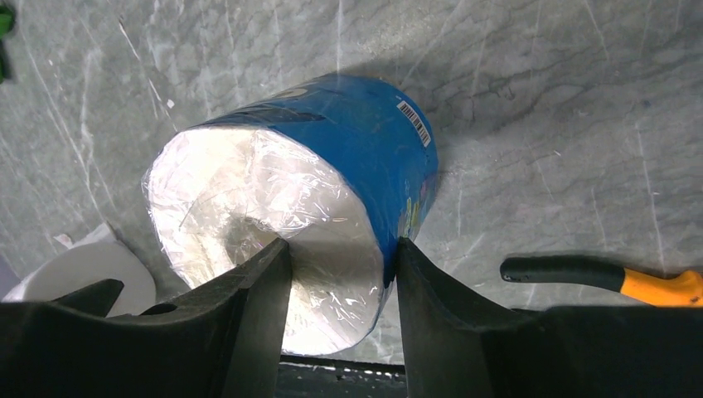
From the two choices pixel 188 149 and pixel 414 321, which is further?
pixel 188 149

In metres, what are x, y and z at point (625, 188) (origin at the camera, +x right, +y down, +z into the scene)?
(0.131, -0.004, 0.175)

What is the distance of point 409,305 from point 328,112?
0.277ft

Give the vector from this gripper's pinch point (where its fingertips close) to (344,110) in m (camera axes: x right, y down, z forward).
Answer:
(0.000, -0.055, 0.002)

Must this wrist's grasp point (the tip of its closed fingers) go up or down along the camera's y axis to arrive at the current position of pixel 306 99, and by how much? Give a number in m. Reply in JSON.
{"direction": "up", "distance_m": 0.060}

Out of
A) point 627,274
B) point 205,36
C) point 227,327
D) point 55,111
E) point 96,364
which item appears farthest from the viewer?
point 55,111

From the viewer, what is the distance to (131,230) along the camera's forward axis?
14.52 inches

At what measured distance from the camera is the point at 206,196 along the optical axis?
0.139 metres

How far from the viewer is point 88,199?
0.373 metres

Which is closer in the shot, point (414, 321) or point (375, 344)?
point (414, 321)

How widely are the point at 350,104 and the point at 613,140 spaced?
124 millimetres

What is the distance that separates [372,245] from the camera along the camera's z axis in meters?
0.121

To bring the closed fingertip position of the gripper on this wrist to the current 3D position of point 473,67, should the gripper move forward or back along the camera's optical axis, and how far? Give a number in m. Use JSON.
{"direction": "forward", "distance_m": 0.027}

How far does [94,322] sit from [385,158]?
114 mm

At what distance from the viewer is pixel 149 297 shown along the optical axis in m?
0.384

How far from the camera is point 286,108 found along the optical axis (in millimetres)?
139

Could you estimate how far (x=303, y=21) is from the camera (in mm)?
199

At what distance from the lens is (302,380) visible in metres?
0.369

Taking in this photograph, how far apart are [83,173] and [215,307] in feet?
1.232

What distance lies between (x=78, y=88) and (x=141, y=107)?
0.233 ft

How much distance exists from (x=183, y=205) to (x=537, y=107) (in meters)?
0.167

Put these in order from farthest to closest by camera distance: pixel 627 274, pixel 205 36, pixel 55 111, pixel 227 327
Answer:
pixel 55 111, pixel 205 36, pixel 627 274, pixel 227 327

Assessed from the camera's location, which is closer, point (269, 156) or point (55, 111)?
point (269, 156)

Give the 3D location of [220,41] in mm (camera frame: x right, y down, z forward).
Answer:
(-87, -99, 225)

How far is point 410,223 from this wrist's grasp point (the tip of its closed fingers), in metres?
0.030

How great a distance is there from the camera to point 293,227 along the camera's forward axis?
0.130 m

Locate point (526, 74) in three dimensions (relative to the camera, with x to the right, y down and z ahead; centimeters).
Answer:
(8.0, -5.8, 16.9)
